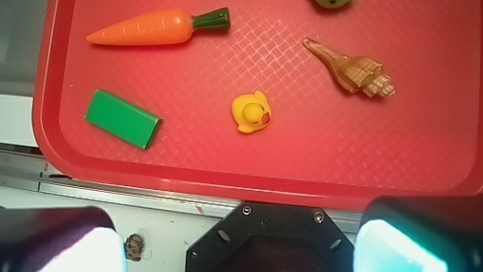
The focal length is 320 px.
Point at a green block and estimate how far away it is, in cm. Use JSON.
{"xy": [123, 119], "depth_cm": 27.0}
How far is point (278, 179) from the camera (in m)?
0.272
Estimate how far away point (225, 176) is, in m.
0.272
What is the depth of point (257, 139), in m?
0.276
